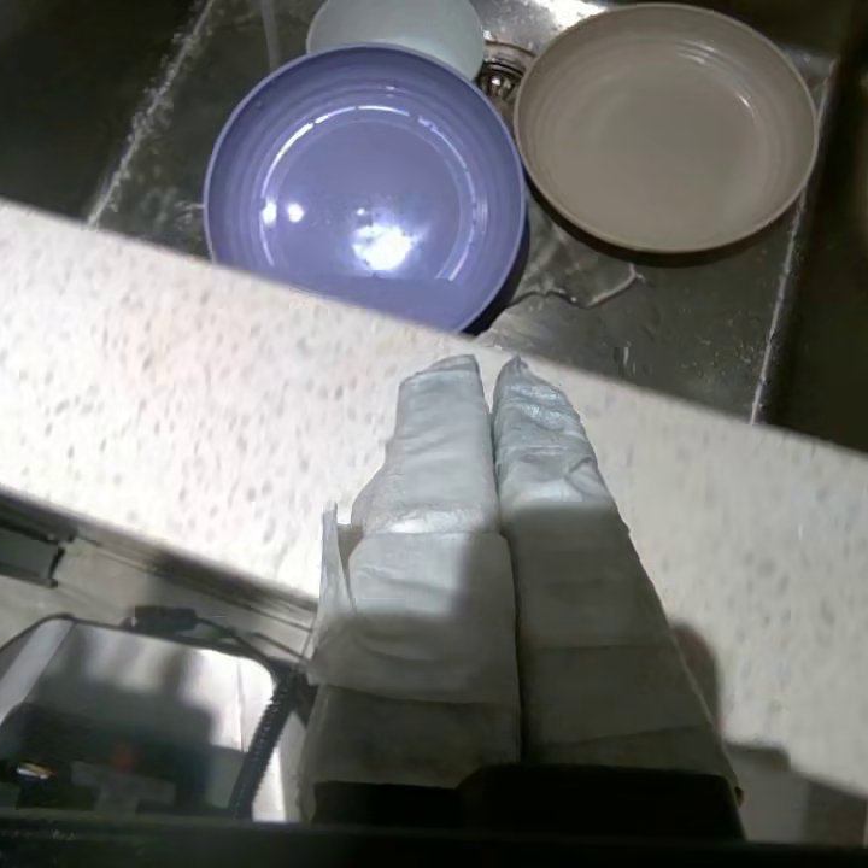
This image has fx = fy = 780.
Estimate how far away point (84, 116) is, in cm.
50.9
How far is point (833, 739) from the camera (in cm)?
22.1
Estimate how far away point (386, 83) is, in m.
0.480
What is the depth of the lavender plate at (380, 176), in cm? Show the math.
Actual span: about 19.1 cm
Endpoints: (222, 131), (525, 218)
Span in the image = sqrt((525 - 222)^2 + (218 - 131)^2) = 315 px
Distance = focal length * actual span / span in the image = 780 * 19.1 / 315 = 47.3 cm
